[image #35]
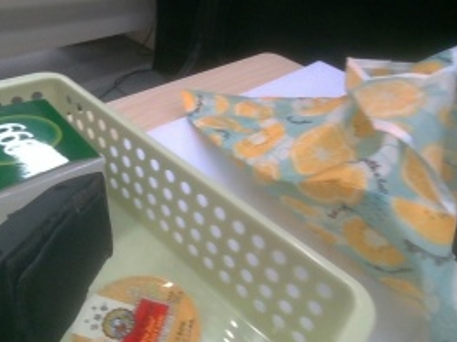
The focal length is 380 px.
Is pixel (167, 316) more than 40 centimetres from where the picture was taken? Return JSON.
{"answer": false}
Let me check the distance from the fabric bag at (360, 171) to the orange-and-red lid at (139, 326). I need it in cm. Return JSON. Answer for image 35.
{"answer_cm": 16.1}
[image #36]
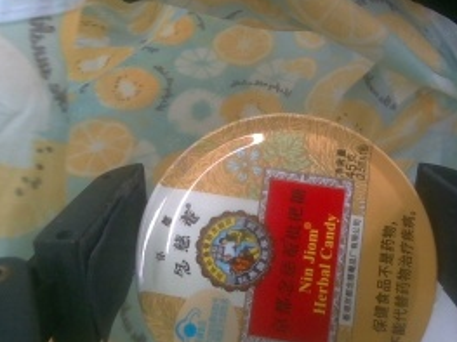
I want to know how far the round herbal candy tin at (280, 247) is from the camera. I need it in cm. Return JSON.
{"answer_cm": 7.4}
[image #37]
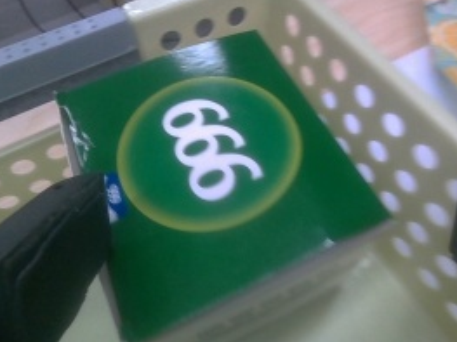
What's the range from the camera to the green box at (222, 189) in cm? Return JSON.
{"answer_cm": 10.4}
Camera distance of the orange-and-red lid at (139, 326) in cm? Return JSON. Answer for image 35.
{"answer_cm": 21.6}
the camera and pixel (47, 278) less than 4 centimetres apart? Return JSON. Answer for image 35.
{"answer": false}
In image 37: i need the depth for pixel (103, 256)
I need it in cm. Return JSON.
{"answer_cm": 9.6}
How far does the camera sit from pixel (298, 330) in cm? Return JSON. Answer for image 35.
{"answer_cm": 22.5}
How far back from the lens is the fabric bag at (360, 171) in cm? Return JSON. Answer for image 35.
{"answer_cm": 23.4}
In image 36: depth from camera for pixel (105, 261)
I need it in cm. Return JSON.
{"answer_cm": 7.1}
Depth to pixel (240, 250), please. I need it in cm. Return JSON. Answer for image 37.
{"answer_cm": 9.6}
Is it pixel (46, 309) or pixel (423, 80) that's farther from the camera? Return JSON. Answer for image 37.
{"answer": "pixel (423, 80)"}
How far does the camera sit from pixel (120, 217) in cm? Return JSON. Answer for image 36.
{"answer_cm": 7.8}
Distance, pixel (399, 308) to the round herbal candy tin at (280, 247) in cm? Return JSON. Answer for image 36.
{"answer_cm": 2.6}
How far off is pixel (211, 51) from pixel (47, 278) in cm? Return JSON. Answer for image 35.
{"answer_cm": 145.7}
